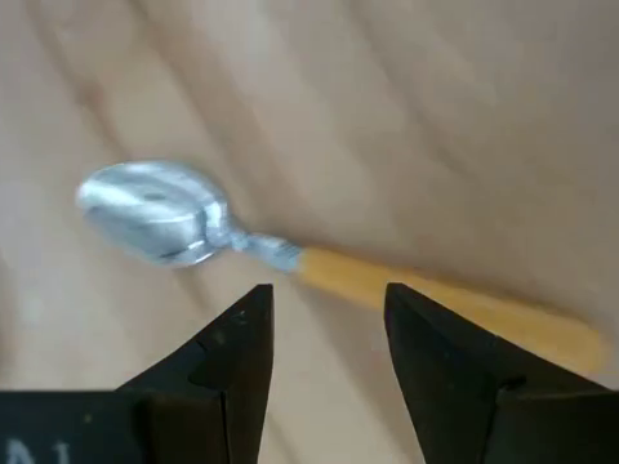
**The spoon at (263, 251) is how far from the camera?
A) 6.4 inches
B) 11.3 inches**
A

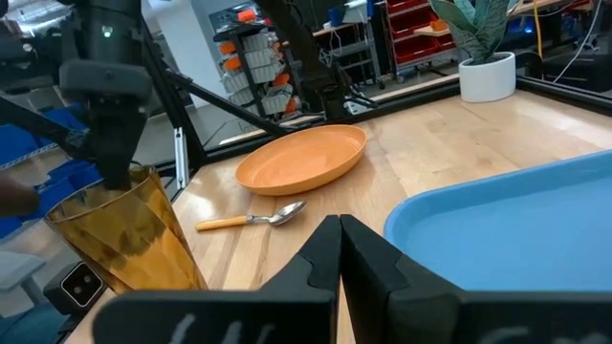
**The spoon at (253, 220) is how far from the camera?
A) 12.2 inches
B) 6.0 inches
C) 17.4 inches
D) 8.6 inches**
C

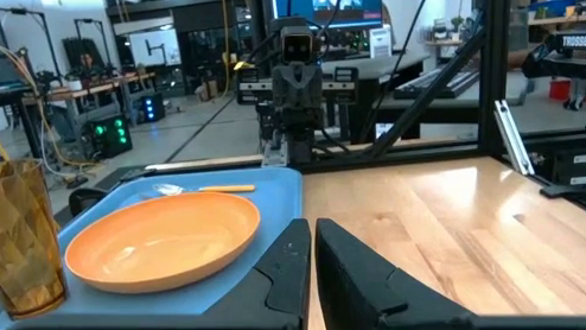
**The plate at (165, 235) is how far from the camera?
A) 21.6 inches
B) 2.2 inches
C) 4.8 inches
D) 10.2 inches**
A

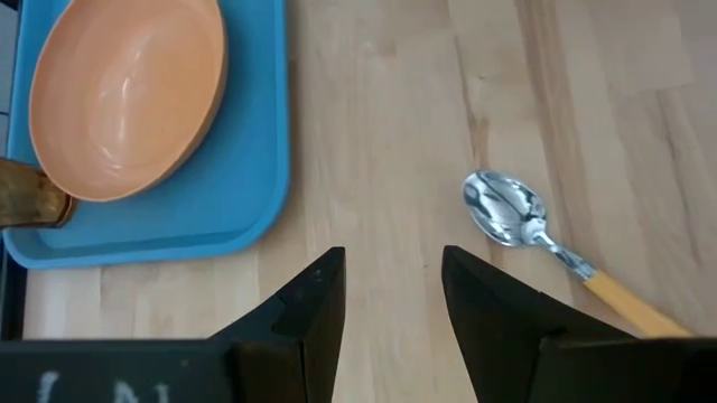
**The tray at (258, 168) is how far from the camera?
A) 18.1 inches
B) 12.7 inches**
B

